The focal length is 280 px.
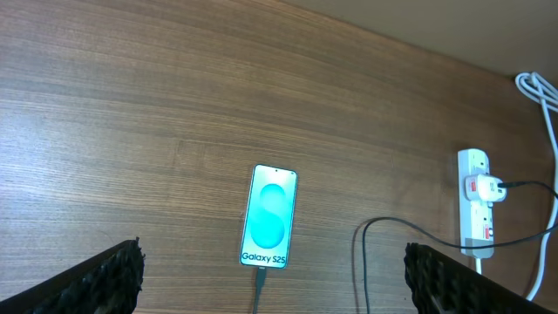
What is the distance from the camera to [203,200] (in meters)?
0.403

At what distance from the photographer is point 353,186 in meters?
0.485

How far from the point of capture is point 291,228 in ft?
1.424

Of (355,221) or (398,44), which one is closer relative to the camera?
(355,221)

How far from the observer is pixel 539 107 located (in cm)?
69.7

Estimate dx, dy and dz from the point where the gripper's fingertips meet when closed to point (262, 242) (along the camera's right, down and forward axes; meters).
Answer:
(-0.023, 0.089, 0.315)

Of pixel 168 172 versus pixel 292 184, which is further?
pixel 292 184

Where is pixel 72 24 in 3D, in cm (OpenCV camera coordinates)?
(-29.1, -18.7, 39.4)

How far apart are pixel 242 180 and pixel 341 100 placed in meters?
0.232

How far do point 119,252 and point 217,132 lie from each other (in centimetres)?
35.5

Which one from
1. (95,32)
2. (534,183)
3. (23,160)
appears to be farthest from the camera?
(534,183)

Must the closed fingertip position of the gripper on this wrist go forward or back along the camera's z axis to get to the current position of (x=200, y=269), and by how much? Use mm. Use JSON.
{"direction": "forward", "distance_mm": 289}

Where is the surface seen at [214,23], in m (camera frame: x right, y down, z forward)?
(-0.106, -0.221, 0.462)

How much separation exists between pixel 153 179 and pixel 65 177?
4.10 inches

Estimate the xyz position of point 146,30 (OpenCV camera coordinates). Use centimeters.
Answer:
(-20.2, -19.3, 42.4)

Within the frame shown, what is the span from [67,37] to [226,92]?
228 millimetres

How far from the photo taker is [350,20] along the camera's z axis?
0.550 m

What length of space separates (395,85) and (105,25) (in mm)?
510

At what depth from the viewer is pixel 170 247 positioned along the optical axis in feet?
1.240

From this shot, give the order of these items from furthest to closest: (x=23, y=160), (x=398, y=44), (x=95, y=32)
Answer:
(x=398, y=44) > (x=95, y=32) > (x=23, y=160)

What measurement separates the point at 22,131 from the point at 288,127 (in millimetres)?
357

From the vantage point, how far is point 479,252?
0.517 metres

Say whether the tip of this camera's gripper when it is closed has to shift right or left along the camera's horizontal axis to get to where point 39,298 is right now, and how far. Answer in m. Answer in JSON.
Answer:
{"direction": "left", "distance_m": 0.049}

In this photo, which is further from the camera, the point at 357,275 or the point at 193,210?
the point at 357,275

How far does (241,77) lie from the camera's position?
18.04 inches

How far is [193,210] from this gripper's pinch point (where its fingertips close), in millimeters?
327

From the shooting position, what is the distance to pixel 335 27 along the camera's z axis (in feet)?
1.768
